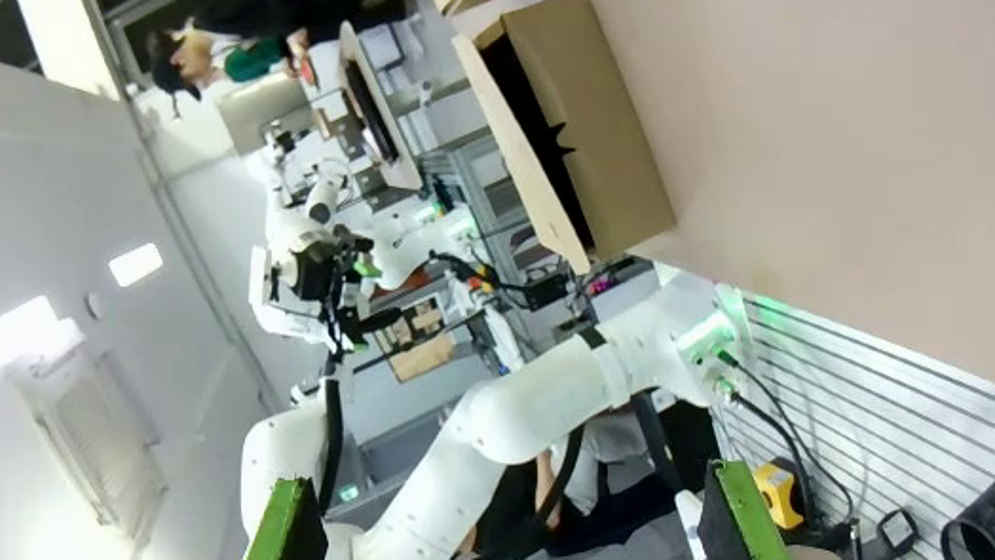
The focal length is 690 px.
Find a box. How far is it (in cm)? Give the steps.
Position in the image: (542, 71)
Opposite edges: (517, 12), (622, 252)
Span in the image = sqrt((622 - 517)^2 + (252 - 12)^2) = 262 px
Actual span: about 23.6 cm
Distance from the camera = focal length * actual span / span in the image = 690 * 23.6 / 262 = 62.2 cm
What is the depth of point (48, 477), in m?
2.357
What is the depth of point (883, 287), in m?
0.384
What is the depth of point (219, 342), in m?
5.301
